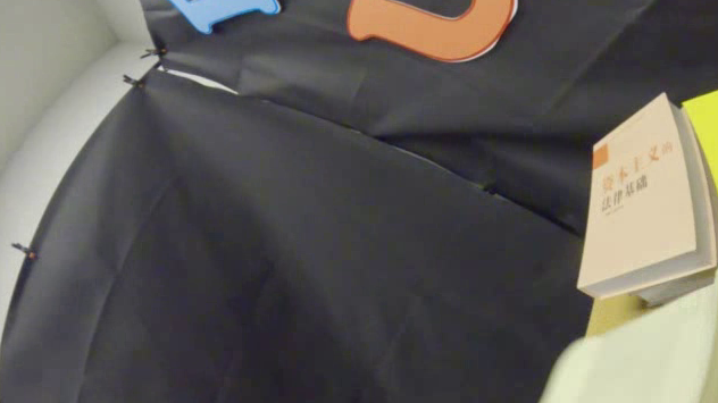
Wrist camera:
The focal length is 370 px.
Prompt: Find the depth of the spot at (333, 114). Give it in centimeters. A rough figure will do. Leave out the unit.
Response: 82

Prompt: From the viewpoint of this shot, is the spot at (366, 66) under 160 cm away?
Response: yes

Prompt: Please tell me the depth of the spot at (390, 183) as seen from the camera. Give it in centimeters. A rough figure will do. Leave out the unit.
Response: 81

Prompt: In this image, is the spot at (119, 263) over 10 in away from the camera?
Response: yes

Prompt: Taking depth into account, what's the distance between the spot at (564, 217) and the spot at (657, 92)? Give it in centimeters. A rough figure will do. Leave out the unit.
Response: 40

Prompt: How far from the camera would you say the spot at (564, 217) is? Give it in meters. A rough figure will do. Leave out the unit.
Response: 0.71

